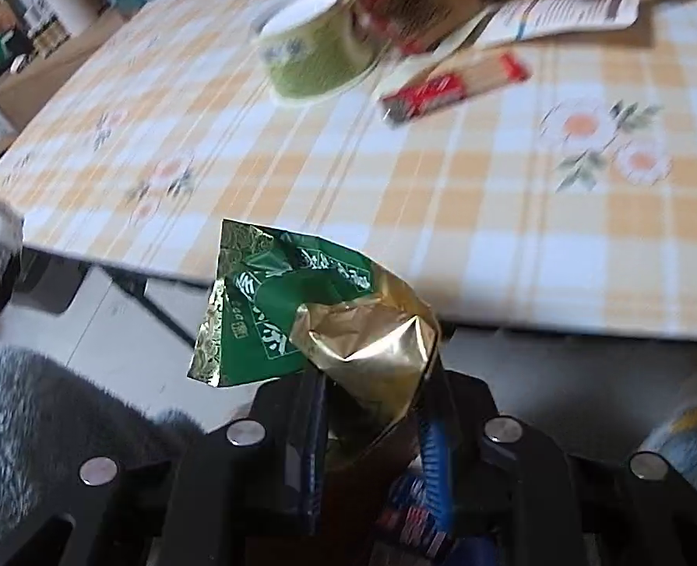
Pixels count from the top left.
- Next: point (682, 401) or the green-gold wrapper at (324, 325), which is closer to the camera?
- Looks like the green-gold wrapper at (324, 325).
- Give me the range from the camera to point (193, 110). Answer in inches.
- Estimated at 14.4 inches.
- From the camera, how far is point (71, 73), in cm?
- Looks like 109.0 centimeters.
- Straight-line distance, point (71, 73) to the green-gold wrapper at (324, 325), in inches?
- I get 54.4 inches.
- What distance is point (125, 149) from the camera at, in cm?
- About 37.8 centimeters.
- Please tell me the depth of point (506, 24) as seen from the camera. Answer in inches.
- Somewhere near 10.4 inches.
